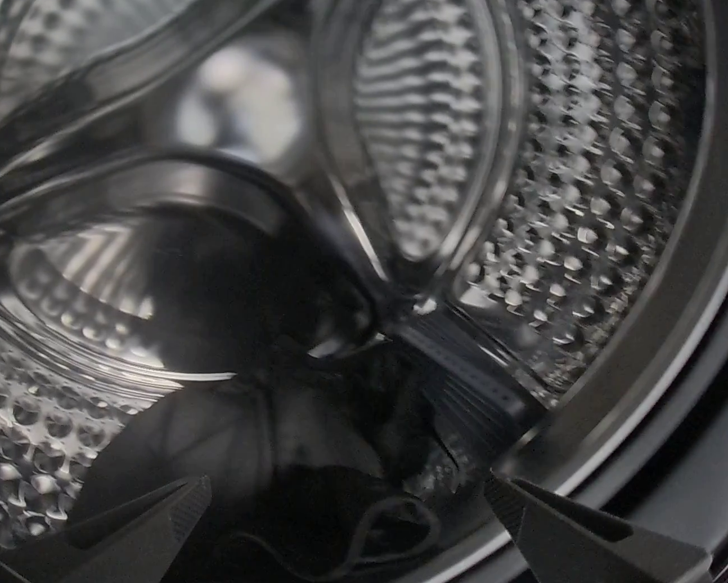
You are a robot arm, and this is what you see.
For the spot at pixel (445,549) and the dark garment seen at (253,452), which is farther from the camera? the dark garment seen at (253,452)
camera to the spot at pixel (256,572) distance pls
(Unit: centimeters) approx. 7.9cm
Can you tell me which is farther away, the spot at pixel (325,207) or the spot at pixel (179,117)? the spot at pixel (325,207)
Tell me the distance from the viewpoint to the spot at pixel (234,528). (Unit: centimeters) approx. 9.7cm
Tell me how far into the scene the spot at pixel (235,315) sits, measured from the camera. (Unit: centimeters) approx. 24.3cm
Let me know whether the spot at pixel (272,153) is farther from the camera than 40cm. no
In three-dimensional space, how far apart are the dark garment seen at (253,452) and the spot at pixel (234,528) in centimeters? approx. 5.1cm
